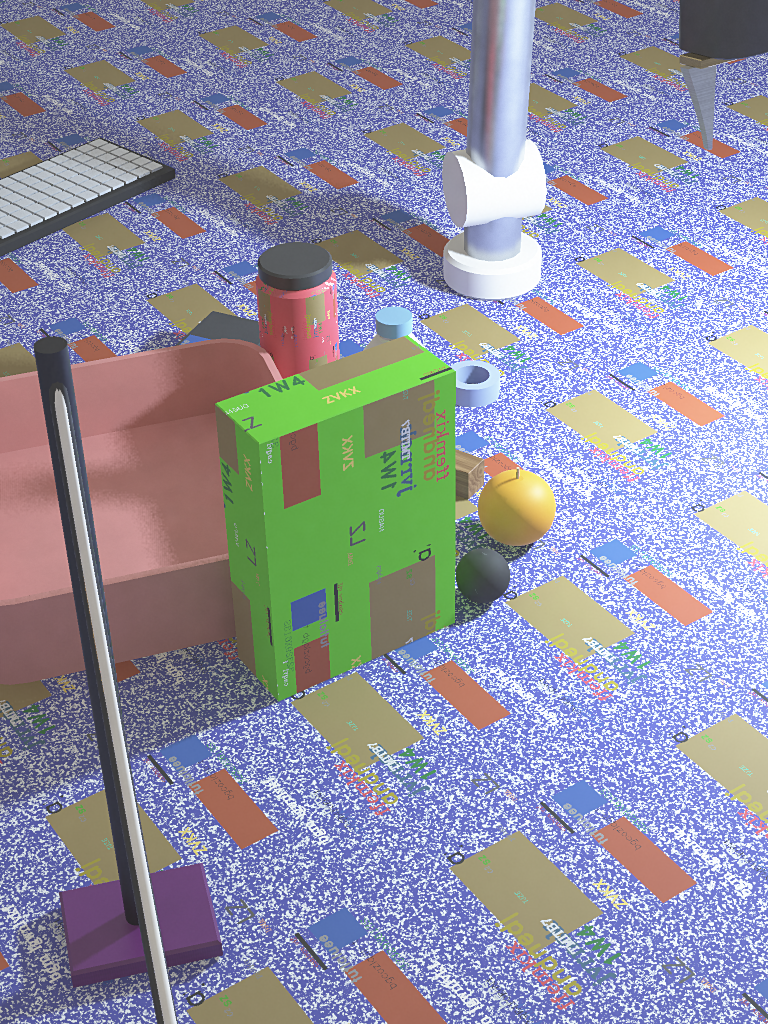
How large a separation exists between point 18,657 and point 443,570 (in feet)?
1.054

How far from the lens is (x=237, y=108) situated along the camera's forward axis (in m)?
2.160

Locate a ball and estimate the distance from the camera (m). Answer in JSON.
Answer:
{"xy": [482, 575], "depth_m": 1.356}

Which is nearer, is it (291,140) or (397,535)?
(397,535)

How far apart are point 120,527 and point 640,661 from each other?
1.466 feet

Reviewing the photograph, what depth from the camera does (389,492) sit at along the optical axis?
1.252 meters

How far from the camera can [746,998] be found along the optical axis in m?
1.074

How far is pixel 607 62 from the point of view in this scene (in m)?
2.251

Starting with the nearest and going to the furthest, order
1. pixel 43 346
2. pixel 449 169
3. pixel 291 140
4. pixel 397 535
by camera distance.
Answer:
pixel 43 346, pixel 397 535, pixel 449 169, pixel 291 140

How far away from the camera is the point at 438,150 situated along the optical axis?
2.051 m

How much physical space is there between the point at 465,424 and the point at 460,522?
147 millimetres

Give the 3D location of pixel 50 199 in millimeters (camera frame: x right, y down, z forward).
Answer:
(-364, -341, 1932)

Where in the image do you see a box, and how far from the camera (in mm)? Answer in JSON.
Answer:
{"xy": [340, 512], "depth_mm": 1235}

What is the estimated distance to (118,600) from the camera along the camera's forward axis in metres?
1.303

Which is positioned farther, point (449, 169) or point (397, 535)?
point (449, 169)

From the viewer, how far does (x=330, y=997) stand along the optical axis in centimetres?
108.1

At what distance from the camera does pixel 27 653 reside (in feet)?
4.278

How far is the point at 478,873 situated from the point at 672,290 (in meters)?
0.802

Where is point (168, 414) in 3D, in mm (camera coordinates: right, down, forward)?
(-194, -88, 1592)
